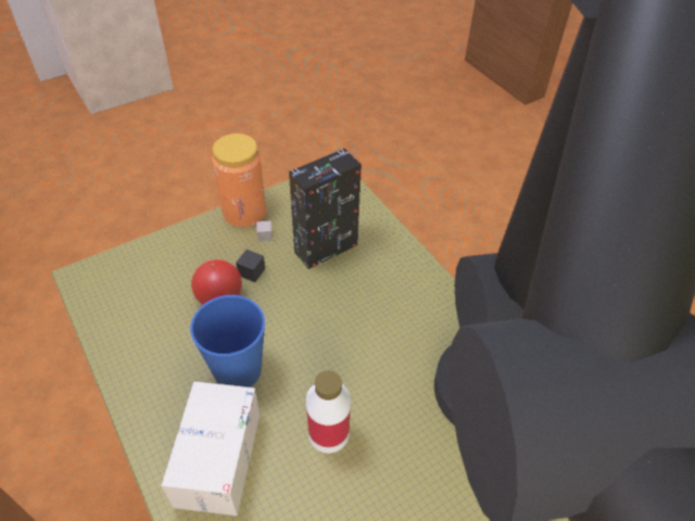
> The jar located at 239,179 is how far from the camera? A rough figure will do. Use a full sentence.
Seen from the camera, the jar located at 239,179 lies at a depth of 92 centimetres.
> What's the depth to the box located at 325,206? A rough figure will do. Use a full sentence.
In camera coordinates, the box located at 325,206 has a depth of 87 centimetres.
> Which is further off, the block located at 264,231 or point 236,302? Use a full sentence.
Of the block located at 264,231 and point 236,302, the camera is farther from the block located at 264,231.
> What's the camera depth reading for the bottle located at 328,413? A rough figure will do. Use a full sentence.
From the viewpoint of this photo, the bottle located at 328,413 is 69 centimetres away.
> how far away is point 286,80 from the camera in this shot
A rough figure will do. Use a full sentence.
The range from the camera to point 286,80 is 263 centimetres.
> Judging from the image, how far is the block located at 264,231 from the box located at 325,206? A rough figure will do. Use a full sentence.
distance from the block located at 264,231 to the box located at 325,206 is roughly 14 centimetres
